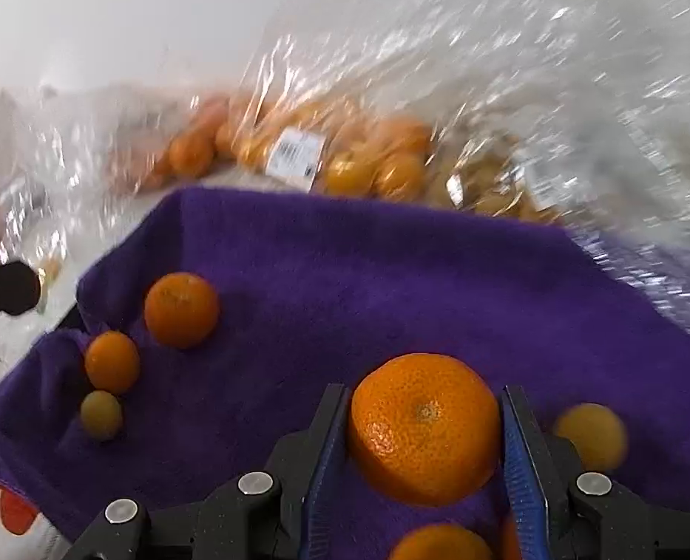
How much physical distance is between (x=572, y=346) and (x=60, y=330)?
0.270 m

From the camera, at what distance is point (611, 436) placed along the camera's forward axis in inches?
5.10

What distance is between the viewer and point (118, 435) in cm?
20.4

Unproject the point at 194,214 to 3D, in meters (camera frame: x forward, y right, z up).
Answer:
(0.286, -0.099, 0.042)

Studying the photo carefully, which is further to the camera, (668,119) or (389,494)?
(668,119)

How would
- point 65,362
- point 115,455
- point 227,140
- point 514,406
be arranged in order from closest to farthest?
point 514,406, point 115,455, point 65,362, point 227,140

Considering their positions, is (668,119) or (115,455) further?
(115,455)

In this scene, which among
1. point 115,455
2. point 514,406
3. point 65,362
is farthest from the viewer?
point 65,362

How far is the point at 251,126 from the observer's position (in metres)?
0.356

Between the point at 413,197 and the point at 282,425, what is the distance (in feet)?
0.516

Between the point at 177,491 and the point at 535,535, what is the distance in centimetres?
16.2

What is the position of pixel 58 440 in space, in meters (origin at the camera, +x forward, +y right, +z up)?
(0.208, -0.165, -0.087)

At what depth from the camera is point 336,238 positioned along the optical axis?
0.246 metres

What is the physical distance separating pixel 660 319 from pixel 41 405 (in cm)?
30.8

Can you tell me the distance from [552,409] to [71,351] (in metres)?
0.247

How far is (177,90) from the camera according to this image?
0.417 meters

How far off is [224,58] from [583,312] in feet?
1.359

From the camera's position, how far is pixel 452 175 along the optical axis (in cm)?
25.3

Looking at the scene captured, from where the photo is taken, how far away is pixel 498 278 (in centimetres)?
20.7

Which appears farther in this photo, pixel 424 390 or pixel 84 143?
pixel 84 143

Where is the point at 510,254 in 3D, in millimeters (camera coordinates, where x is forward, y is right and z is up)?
(200, 76, 12)

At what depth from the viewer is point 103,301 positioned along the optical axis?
0.247 meters

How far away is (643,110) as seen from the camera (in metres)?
0.178
